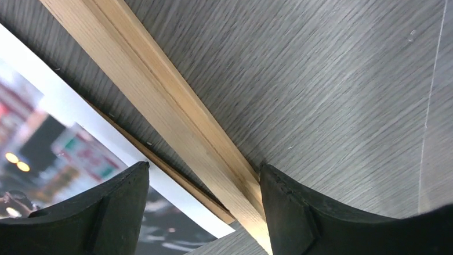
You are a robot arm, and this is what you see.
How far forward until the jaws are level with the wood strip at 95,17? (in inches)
0.8
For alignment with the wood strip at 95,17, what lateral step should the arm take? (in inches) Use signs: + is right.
-1.7
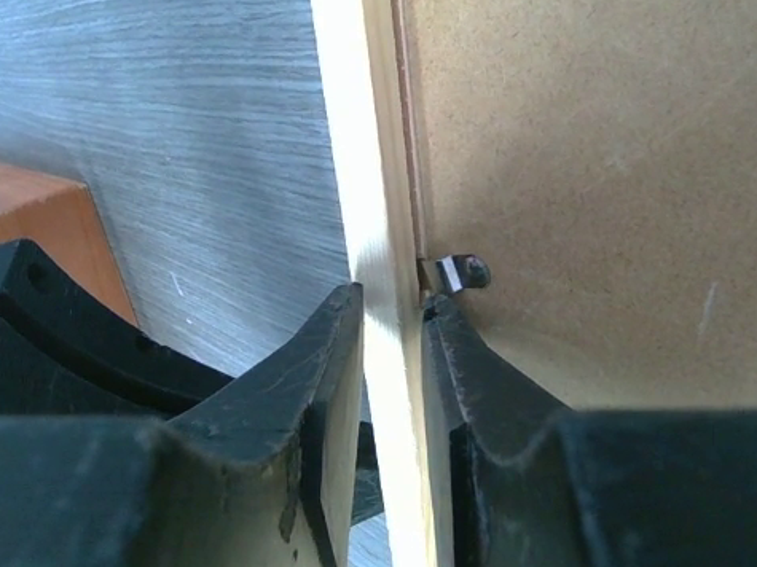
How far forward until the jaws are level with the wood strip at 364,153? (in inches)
0.8
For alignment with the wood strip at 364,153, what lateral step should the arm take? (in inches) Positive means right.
-0.2
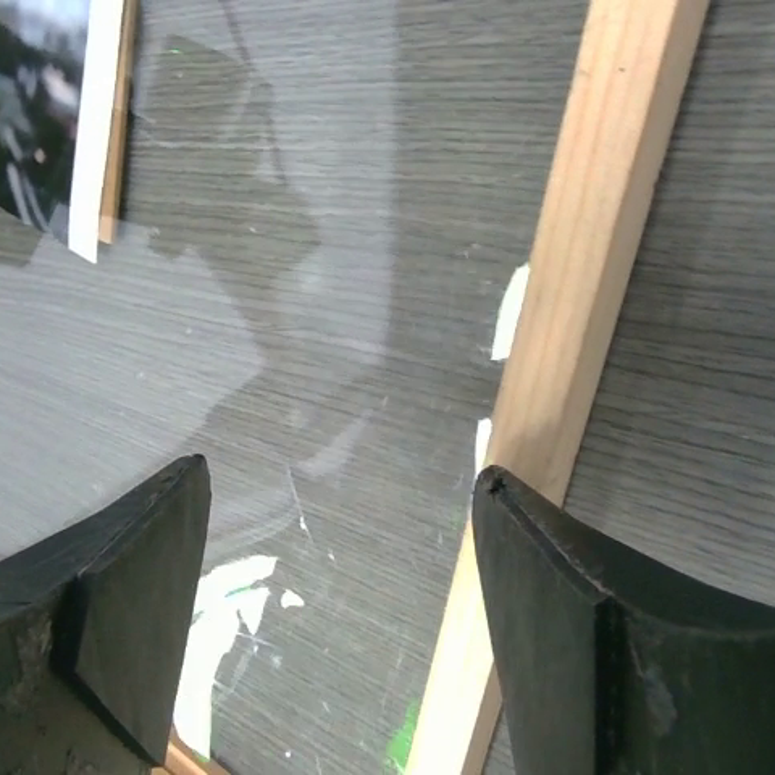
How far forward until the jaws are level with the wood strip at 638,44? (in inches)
2.0
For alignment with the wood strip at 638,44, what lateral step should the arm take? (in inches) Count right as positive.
2.2
